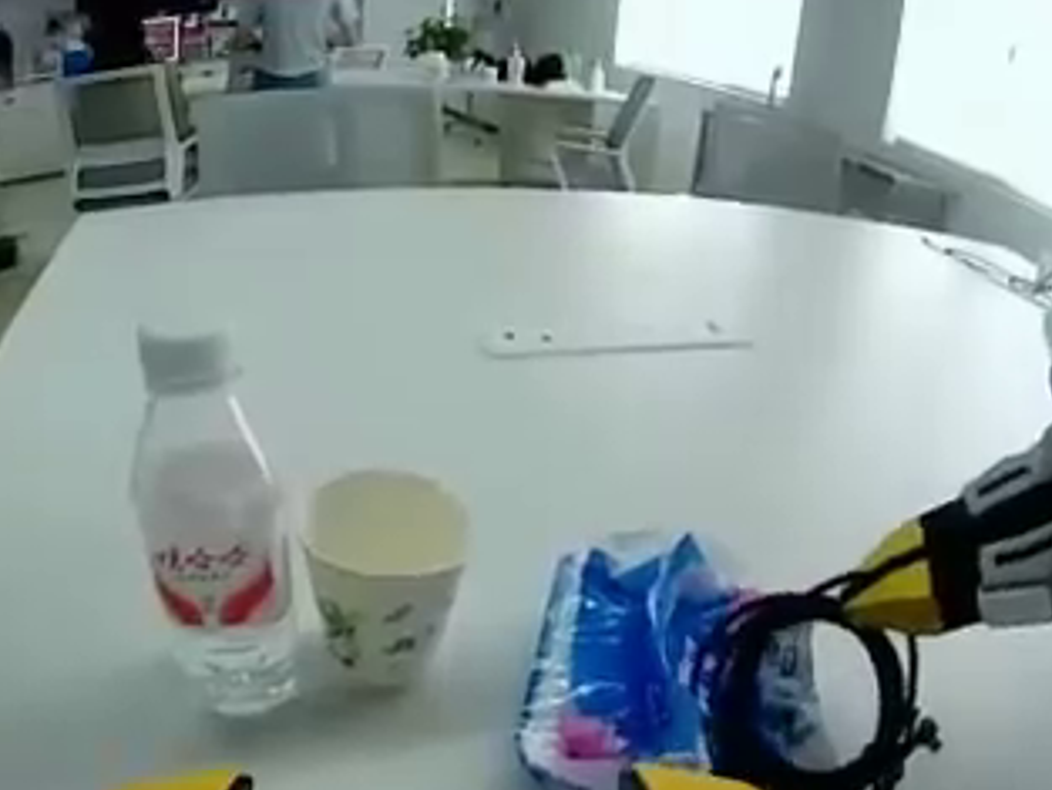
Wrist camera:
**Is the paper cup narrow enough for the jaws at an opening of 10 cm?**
Yes

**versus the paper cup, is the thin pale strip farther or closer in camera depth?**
Farther

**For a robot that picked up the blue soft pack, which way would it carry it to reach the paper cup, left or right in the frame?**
Left

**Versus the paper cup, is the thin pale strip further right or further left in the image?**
Right

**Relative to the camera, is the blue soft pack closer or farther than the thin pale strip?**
Closer

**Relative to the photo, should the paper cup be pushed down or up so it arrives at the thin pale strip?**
Up

